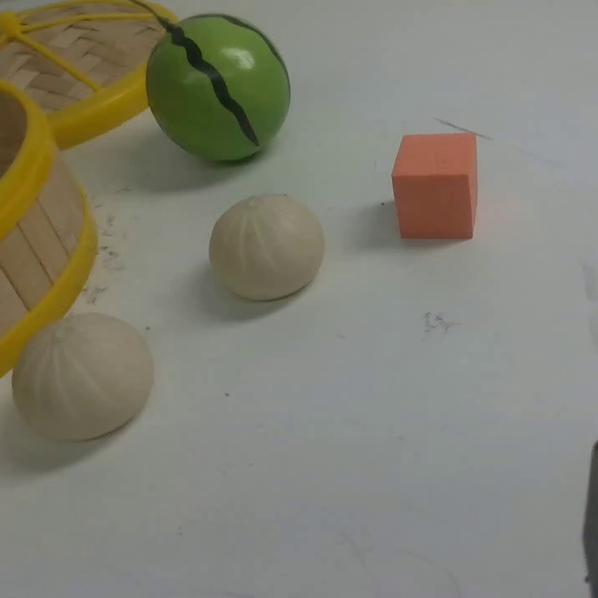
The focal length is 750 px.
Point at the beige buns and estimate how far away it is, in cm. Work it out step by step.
Pixel: (81, 376)
Endpoints: (55, 321), (110, 432)
Apparent size = √((110 − 55)² + (432 − 321)²) = 124 px
True size ≈ 4.7 cm
Distance = focal length × true size ÷ apparent size = 750 × 4.7 ÷ 124 = 28.4 cm
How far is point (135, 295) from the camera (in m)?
0.36
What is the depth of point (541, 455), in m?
0.26
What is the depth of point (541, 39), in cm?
47.1
